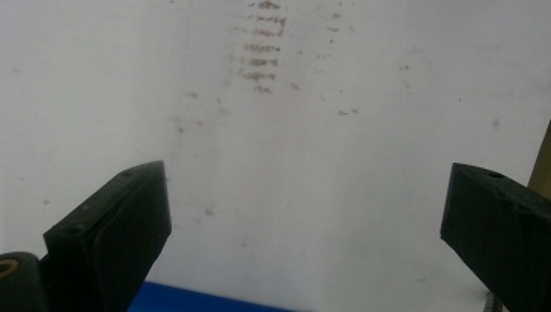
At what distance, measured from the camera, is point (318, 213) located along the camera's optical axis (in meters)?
0.287

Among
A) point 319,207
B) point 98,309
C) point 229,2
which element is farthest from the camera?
point 319,207

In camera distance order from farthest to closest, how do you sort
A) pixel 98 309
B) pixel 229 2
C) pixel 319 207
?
pixel 319 207, pixel 229 2, pixel 98 309

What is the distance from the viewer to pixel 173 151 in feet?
0.938

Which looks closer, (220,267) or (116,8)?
(116,8)

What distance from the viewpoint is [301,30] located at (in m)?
0.262

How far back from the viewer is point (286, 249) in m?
0.294

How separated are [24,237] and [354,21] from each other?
36.0 centimetres

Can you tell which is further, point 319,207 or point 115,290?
point 319,207

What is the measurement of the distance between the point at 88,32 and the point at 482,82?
32.7 cm

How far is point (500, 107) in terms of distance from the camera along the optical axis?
0.263 m

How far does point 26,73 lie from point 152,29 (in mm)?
122

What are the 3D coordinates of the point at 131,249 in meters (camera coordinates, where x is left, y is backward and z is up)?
(0.033, -0.074, -0.021)

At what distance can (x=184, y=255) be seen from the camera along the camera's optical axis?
0.991 ft

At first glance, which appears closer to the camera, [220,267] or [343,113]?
[343,113]

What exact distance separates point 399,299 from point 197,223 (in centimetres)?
19.6

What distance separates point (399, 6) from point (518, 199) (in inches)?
9.03

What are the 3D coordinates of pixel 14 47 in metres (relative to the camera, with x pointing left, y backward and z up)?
(0.226, -0.279, 0.094)

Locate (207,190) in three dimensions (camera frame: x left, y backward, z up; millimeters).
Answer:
(61, -290, -31)

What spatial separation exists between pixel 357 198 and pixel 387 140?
0.055m

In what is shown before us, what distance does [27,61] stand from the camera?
280 mm

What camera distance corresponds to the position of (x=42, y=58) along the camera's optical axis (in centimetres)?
27.9

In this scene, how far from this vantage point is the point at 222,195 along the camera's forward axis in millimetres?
290
